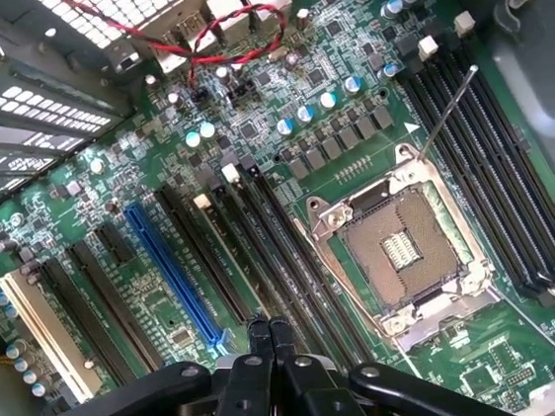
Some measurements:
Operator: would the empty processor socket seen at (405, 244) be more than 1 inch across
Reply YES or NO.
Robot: YES
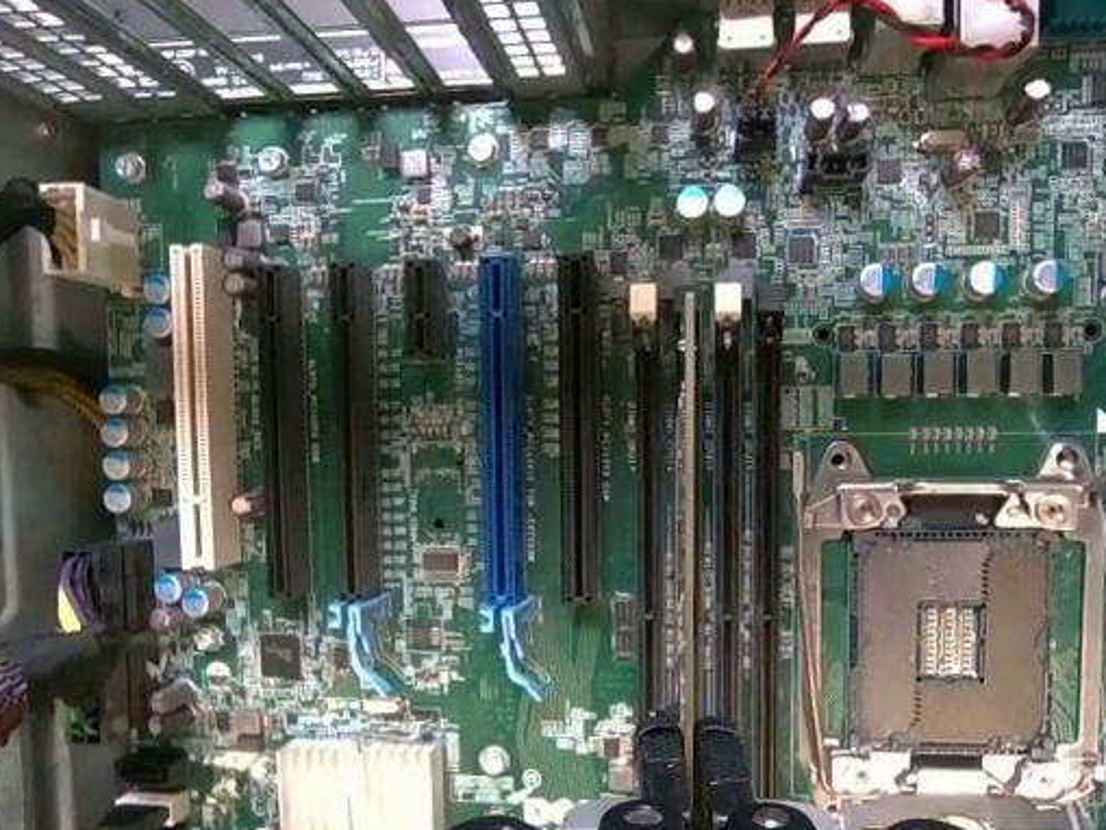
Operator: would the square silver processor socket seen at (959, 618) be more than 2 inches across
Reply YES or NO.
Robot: YES
